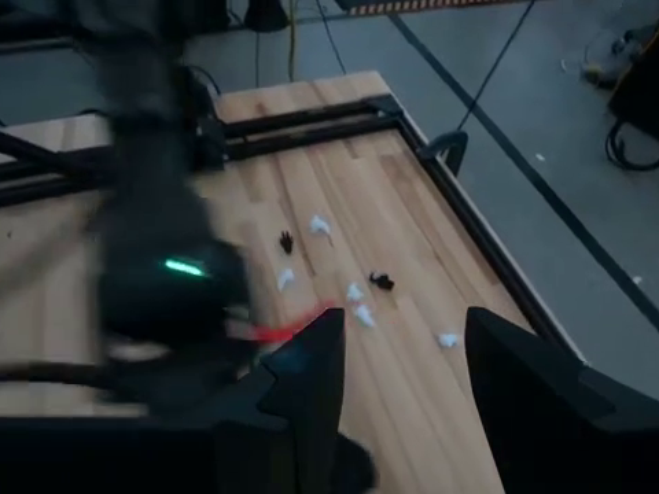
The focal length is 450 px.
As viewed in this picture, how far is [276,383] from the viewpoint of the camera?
69mm

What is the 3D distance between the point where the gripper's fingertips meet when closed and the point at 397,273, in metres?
0.520

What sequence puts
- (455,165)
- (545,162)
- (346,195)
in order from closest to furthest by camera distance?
(346,195) < (455,165) < (545,162)

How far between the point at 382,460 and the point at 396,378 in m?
0.094

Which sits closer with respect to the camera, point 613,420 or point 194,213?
point 613,420

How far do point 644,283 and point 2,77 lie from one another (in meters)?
3.038

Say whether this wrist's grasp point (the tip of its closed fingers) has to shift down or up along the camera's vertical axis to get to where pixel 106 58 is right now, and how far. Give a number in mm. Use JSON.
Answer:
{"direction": "up", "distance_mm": 134}

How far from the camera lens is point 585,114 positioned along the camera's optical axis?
2.326m

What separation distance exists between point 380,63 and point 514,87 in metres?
0.770

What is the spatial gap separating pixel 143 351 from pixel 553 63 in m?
3.066

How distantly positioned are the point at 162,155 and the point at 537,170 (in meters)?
2.097

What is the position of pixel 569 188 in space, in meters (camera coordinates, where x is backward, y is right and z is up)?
(-1.973, 1.099, 0.268)

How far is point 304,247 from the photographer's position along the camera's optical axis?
2.111ft

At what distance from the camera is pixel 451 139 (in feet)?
2.440

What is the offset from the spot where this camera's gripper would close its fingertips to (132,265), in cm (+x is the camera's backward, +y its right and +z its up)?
(-12.3, -11.6, 1.0)

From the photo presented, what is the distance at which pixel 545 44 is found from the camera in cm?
278.8

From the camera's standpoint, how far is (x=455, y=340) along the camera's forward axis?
0.558 metres

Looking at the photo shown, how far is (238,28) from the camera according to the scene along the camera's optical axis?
265.3 cm

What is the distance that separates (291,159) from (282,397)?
0.713m

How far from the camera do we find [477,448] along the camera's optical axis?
48.1cm

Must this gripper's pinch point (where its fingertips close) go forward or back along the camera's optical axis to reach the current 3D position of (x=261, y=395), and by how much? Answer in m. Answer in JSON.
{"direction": "back", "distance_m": 0.043}

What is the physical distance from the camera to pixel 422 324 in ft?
1.883

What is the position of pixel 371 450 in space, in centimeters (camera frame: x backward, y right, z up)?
(-47.8, 4.6, -22.0)

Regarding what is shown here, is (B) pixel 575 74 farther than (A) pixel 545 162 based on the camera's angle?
Yes

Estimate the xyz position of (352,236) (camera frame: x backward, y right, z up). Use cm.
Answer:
(-65.9, 3.5, 1.5)

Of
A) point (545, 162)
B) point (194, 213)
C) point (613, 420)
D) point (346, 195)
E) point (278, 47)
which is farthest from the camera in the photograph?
point (278, 47)

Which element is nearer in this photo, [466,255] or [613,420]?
[613,420]
